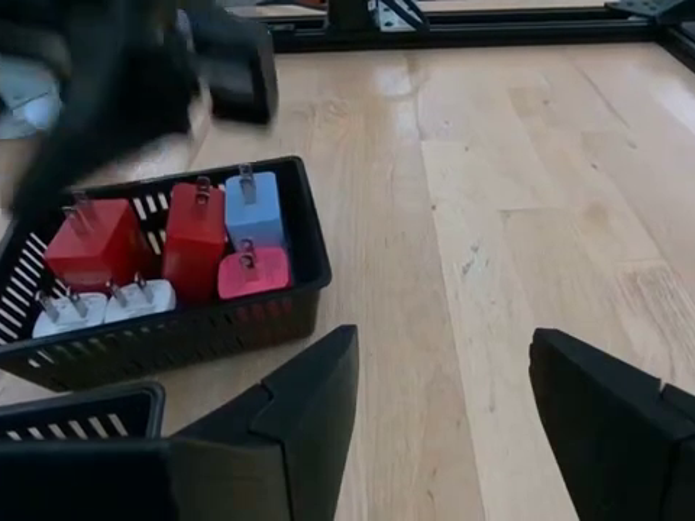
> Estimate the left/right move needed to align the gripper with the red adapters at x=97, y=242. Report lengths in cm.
left by 15.6 cm
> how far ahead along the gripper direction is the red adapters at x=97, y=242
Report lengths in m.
0.117 m
